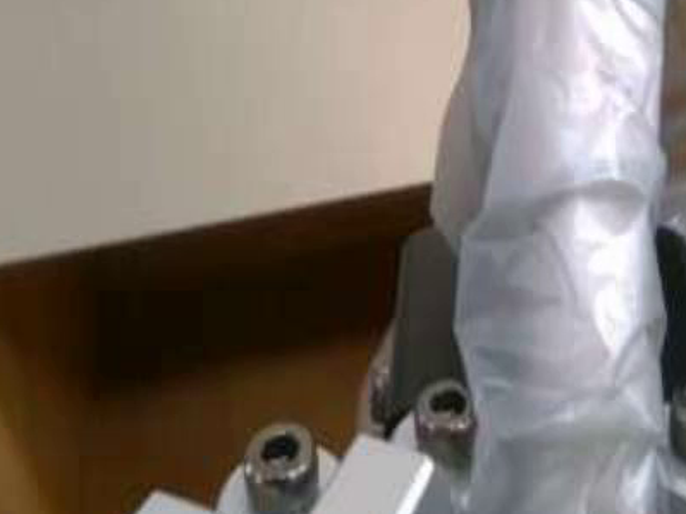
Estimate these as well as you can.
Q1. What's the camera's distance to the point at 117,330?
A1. Around 0.687 m.

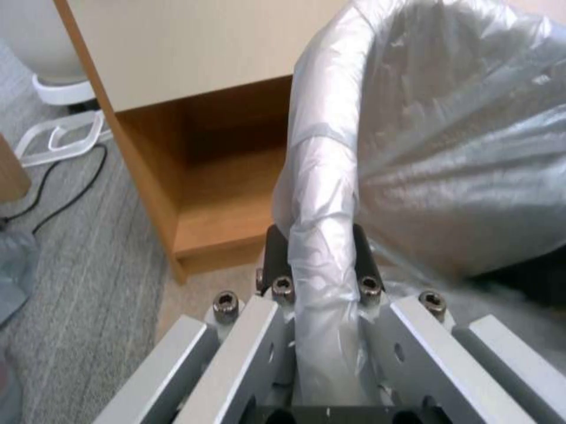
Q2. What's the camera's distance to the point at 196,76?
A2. Around 0.339 m.

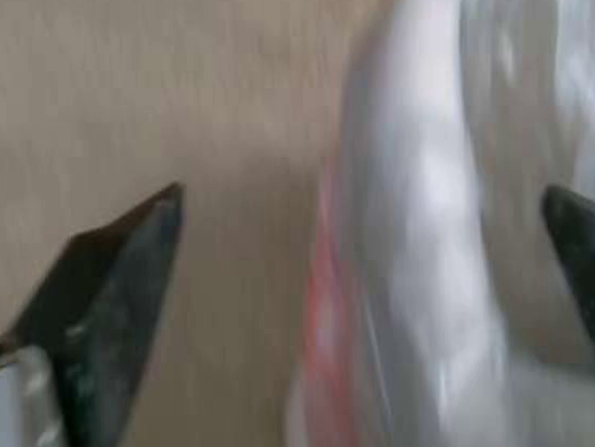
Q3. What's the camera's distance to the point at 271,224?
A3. Around 0.375 m.

